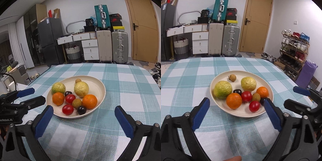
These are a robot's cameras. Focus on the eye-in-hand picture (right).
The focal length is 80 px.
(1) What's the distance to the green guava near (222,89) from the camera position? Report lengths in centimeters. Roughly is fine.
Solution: 18 centimeters
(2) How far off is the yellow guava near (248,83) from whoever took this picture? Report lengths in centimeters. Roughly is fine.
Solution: 22 centimeters
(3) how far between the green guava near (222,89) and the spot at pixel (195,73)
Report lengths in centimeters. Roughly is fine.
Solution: 19 centimeters
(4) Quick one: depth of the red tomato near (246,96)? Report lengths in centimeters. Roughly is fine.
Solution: 20 centimeters
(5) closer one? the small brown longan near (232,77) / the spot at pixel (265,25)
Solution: the small brown longan near (232,77)
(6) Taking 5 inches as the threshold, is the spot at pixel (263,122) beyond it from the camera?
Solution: yes
